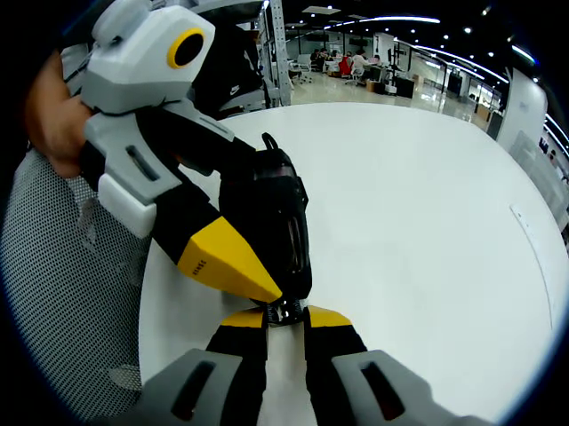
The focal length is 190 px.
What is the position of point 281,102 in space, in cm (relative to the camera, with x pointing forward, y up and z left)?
(79.0, 57.5, 3.2)

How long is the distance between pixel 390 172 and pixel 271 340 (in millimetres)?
234

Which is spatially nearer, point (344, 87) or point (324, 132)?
point (324, 132)

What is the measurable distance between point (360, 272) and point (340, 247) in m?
0.029

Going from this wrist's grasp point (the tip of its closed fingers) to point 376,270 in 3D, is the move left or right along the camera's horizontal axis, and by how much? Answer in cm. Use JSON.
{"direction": "right", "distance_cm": 6.9}

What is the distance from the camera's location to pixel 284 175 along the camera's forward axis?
0.091 metres

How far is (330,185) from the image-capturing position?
0.208 meters

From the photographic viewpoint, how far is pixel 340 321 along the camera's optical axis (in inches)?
3.24

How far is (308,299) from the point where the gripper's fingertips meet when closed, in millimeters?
12

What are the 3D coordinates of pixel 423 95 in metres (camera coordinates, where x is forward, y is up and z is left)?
(3.276, 3.435, -3.728)

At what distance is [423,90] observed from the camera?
3.239 m

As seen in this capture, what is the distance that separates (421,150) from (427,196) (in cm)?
13.8

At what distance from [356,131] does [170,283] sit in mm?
355

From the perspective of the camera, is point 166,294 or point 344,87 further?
point 344,87

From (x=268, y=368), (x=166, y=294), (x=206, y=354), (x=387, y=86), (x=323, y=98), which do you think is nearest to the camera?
(x=206, y=354)

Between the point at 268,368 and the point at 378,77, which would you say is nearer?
the point at 268,368

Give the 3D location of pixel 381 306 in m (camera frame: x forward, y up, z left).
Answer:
(0.119, -0.066, -0.071)

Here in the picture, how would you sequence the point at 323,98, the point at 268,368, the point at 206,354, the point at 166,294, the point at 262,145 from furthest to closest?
the point at 323,98 → the point at 262,145 → the point at 166,294 → the point at 268,368 → the point at 206,354

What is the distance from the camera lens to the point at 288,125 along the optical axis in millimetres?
326

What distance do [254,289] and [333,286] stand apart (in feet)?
0.256

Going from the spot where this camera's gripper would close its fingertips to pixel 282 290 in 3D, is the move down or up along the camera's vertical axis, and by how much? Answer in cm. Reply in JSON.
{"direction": "up", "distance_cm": 2.0}

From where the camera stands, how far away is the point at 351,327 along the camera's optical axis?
76 millimetres

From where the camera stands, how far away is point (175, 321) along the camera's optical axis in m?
0.120

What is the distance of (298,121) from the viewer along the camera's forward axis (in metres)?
0.339

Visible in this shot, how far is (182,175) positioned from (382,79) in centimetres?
500.7

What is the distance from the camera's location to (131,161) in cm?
5.7

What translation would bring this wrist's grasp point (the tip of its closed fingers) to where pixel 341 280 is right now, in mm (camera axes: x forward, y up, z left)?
(12, 15, -38)
